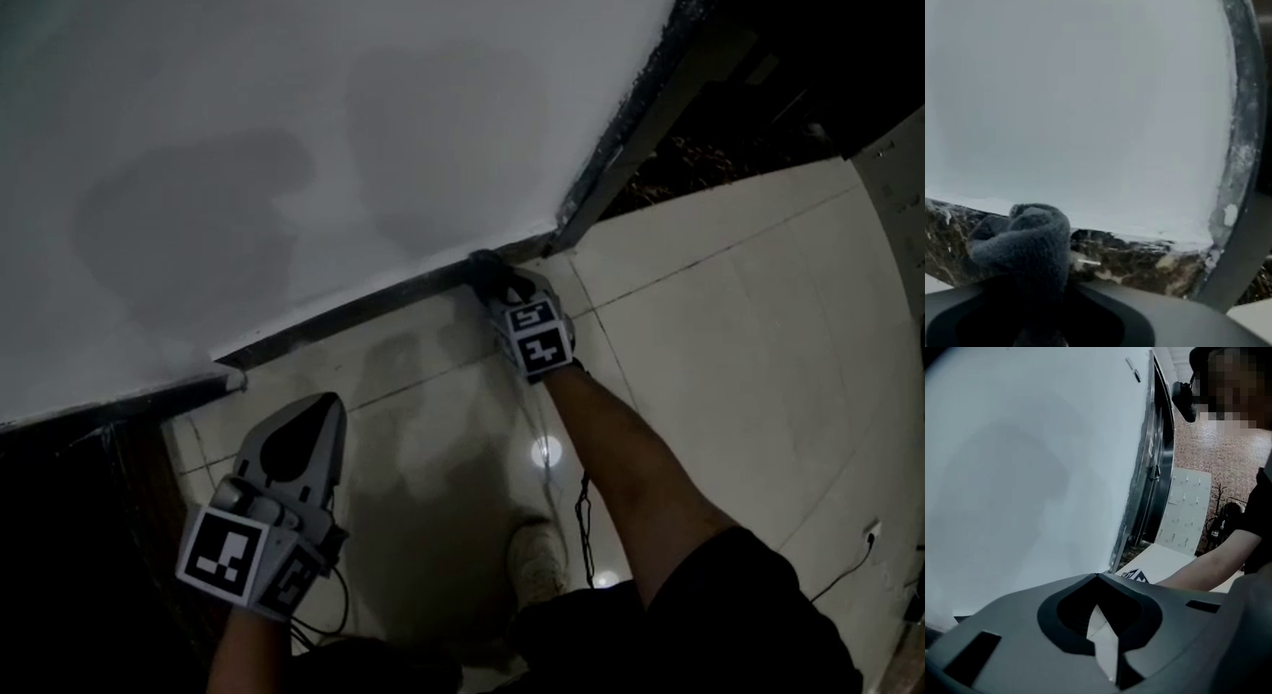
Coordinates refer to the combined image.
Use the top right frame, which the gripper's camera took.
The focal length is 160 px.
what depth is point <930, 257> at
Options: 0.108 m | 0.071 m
0.108 m
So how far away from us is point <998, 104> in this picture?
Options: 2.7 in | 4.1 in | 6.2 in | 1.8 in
4.1 in
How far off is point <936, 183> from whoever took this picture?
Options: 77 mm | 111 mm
111 mm
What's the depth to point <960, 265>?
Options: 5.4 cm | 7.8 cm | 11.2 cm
11.2 cm
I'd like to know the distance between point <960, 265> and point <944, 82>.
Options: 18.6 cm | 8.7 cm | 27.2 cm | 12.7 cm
18.6 cm
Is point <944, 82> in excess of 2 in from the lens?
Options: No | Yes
Yes
